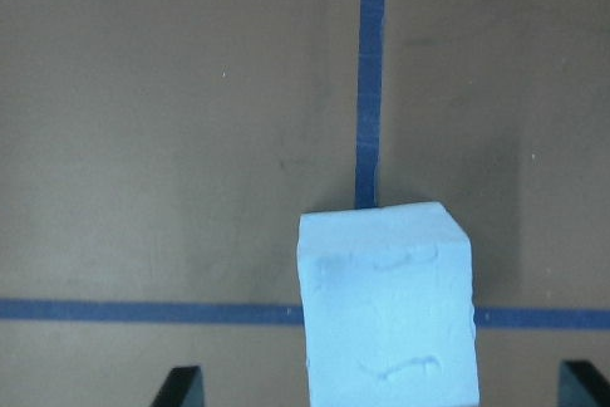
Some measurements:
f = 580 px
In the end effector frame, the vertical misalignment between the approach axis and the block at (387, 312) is 0.5 centimetres up.
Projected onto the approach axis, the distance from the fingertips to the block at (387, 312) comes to 3.7 centimetres.
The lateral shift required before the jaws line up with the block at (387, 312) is 0.6 centimetres right.
